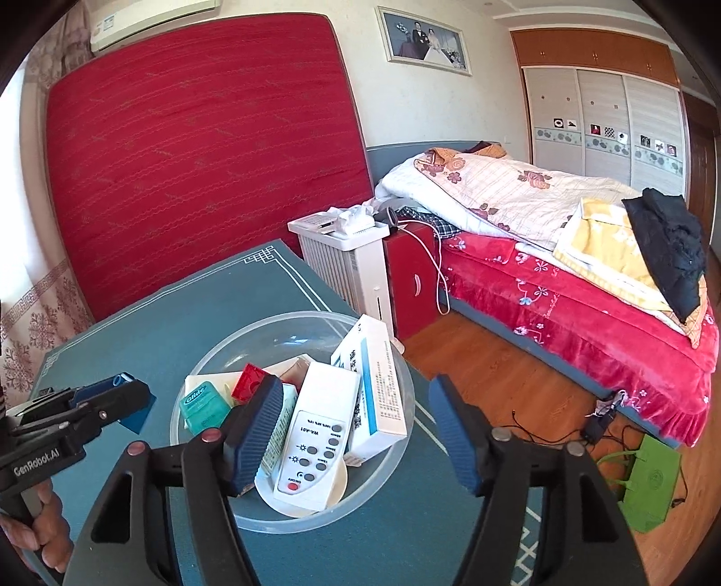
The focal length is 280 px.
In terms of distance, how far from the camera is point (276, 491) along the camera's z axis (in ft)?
0.46

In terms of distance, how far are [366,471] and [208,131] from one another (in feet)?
4.58

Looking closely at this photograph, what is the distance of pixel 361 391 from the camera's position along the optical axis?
18.5 cm

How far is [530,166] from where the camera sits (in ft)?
4.15

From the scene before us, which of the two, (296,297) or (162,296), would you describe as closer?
(296,297)

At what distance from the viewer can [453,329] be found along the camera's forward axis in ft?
4.28

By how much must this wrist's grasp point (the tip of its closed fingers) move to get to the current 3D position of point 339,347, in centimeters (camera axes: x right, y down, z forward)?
(-1.4, -0.2, 11.5)

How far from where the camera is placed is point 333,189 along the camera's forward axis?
4.662ft

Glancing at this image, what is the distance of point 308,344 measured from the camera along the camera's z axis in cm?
29.3

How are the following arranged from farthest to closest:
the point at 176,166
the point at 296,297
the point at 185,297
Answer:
the point at 176,166 > the point at 185,297 > the point at 296,297

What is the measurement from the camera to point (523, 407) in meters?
0.88

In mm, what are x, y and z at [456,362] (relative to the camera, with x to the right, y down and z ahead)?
(441, 234, 1136)

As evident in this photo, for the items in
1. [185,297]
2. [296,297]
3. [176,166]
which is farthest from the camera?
[176,166]

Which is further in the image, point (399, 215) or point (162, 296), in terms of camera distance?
point (399, 215)

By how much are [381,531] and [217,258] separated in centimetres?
129.7

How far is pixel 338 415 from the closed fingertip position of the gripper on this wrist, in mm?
54

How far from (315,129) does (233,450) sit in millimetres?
1554

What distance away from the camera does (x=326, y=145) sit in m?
1.31

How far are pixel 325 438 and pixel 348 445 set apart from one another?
1.7 cm

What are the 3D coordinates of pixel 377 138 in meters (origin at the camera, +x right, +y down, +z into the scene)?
(0.161, -1.222, 1.714)

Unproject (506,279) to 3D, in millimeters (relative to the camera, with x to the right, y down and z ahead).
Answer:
(655, -125, 1065)

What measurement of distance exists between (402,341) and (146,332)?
1.08 m

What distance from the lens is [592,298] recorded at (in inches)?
28.96

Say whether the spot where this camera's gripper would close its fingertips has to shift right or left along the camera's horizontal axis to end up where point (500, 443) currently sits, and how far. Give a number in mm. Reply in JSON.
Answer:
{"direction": "right", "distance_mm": 43}

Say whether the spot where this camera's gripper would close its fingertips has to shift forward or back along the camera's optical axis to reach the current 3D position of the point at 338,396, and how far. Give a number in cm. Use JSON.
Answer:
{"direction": "forward", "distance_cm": 4.7}

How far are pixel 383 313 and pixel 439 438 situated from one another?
3.045 feet
